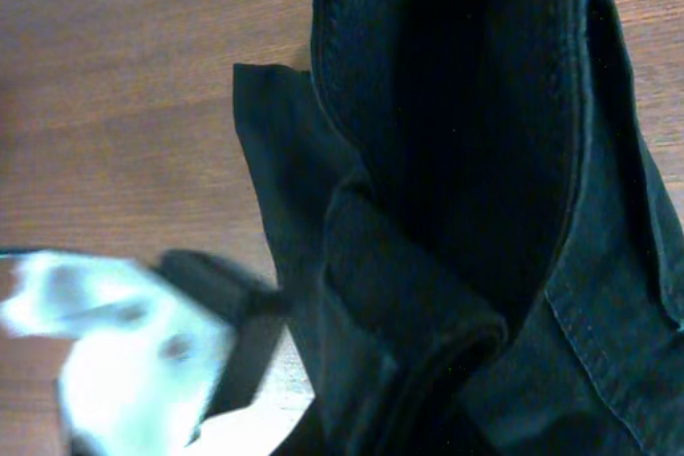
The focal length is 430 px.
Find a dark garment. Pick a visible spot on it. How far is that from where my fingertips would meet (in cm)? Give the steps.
Where the fingertips would meet: pixel (385, 373), depth ≈ 9.5 cm
Dark garment: pixel (578, 360), depth ≈ 26.1 cm
Ahead = object depth - fingertip depth = 26.1 - 9.5 = 16.6 cm
Right of the fingertips ≈ 11.7 cm
Down from the fingertips ≈ 5.4 cm
Total distance = sqrt(ahead^2 + right^2 + down^2) = sqrt(16.6^2 + 11.7^2 + 5.4^2) = 21.0 cm
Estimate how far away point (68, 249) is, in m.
0.38
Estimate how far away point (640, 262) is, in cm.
25.6
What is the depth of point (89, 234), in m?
0.37
